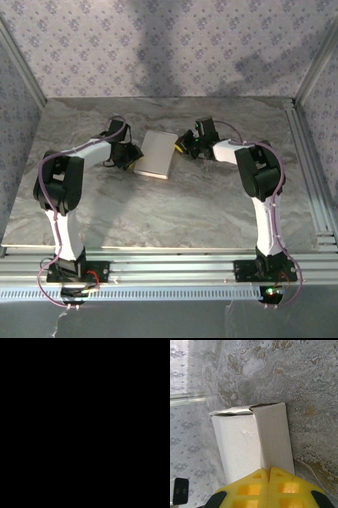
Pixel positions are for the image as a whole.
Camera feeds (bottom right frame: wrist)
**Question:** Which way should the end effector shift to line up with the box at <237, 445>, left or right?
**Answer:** Left.

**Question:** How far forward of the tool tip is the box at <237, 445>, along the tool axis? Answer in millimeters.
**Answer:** 31 millimeters from the fingertips.

